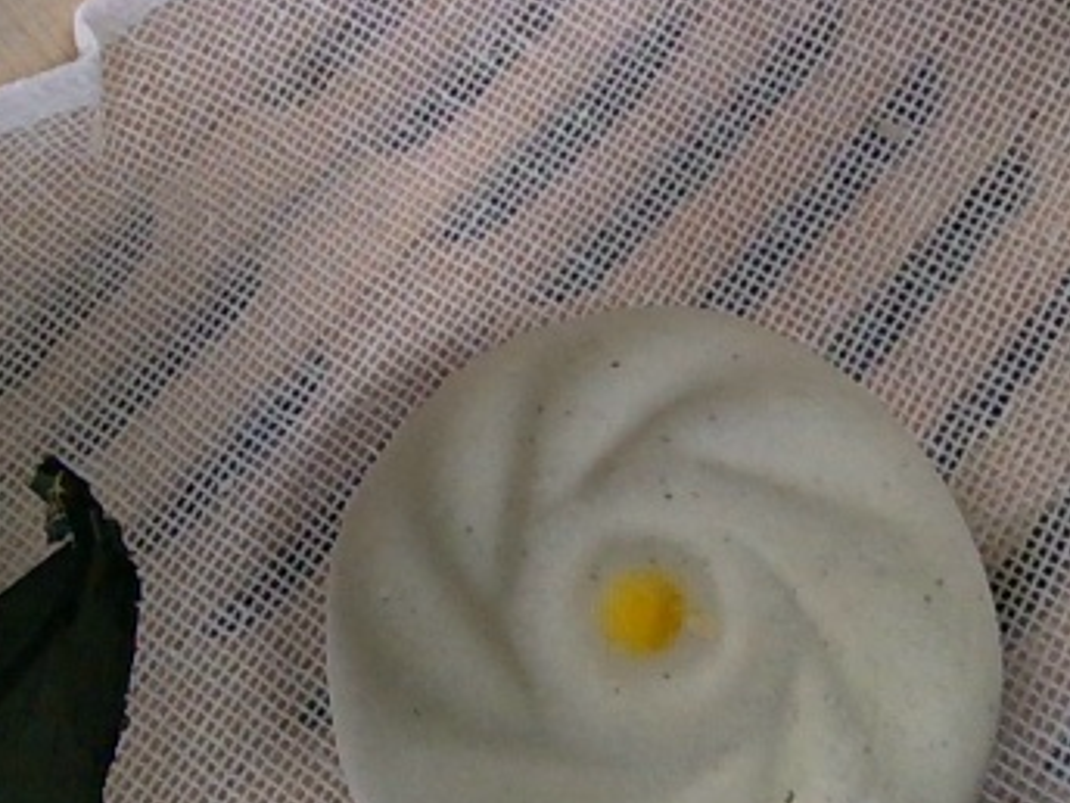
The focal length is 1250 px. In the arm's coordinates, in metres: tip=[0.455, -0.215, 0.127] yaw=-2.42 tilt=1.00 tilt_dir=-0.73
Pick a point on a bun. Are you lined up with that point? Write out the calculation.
Bun: at (660, 645)
Going straight down, the gripper lands at: (632, 569)
Offset right in the image ≈ 0.002 m
Offset up in the image ≈ -0.008 m
Image right, in the arm's axes = (cos(yaw), sin(yaw)) = (cos(-2.42), sin(-2.42)) = (-0.751, -0.661)
Image up, in the arm's axes = (-sin(yaw), cos(yaw)) = (0.661, -0.751)
Move = offset right × image right + offset up × image up = 0.002 × (-0.751, -0.661) + (-0.008) × (0.661, -0.751) = (-0.007, 0.005) m
New position = tip + move = (0.455, -0.215) + (-0.007, 0.005) = (0.448, -0.210) m
Distance to move = √((-0.007)² + 0.005²) = 0.009 m
Lined up (within 0.02 m)? 0.009 < 0.02, so yes
